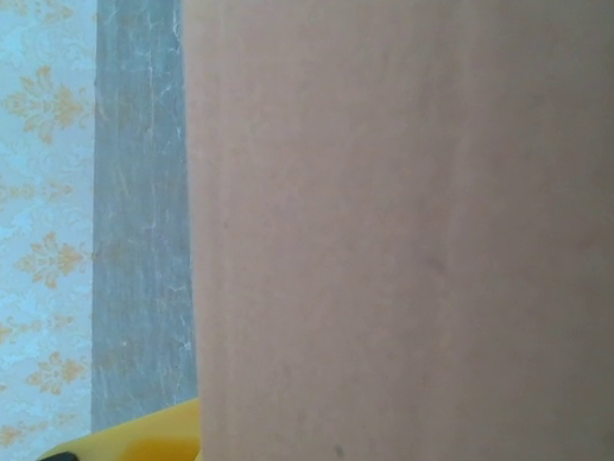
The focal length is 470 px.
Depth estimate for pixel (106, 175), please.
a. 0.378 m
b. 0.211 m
a. 0.378 m
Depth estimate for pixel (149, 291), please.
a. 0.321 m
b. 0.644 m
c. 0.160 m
a. 0.321 m
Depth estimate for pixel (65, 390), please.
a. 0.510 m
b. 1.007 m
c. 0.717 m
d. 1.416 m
a. 0.510 m
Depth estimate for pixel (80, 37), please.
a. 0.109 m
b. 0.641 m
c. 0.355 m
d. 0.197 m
c. 0.355 m
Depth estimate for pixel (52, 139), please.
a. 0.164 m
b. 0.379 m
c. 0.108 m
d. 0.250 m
b. 0.379 m
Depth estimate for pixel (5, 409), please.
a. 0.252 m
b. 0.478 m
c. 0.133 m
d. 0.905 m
b. 0.478 m
